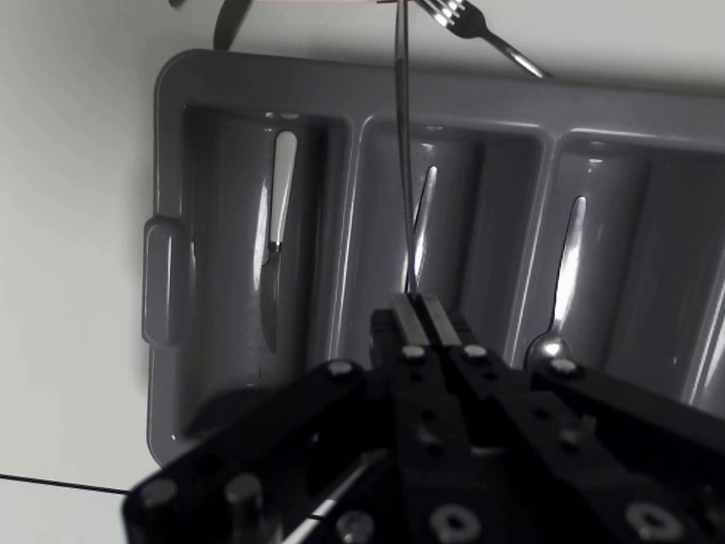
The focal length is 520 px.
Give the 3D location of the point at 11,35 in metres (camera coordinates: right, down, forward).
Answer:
(-0.305, -0.205, 0.424)

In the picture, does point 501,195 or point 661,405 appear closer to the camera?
point 661,405

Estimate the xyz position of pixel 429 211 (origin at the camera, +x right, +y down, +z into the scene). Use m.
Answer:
(0.056, -0.052, 0.444)

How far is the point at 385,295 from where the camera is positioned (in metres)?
0.461

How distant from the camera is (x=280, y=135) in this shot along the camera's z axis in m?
0.428

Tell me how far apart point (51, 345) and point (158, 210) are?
0.769 ft

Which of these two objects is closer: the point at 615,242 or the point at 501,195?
the point at 501,195

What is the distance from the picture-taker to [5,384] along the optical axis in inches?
19.39

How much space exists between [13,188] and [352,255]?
332mm

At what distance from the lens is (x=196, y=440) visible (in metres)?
0.404

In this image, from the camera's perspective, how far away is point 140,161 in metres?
0.445

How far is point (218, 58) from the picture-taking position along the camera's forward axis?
332 millimetres

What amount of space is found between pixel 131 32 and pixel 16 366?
13.35 inches

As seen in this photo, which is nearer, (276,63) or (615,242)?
(276,63)

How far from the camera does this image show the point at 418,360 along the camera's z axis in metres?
0.123

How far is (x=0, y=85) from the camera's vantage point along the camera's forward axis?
1.421 feet

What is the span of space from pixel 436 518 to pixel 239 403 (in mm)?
417
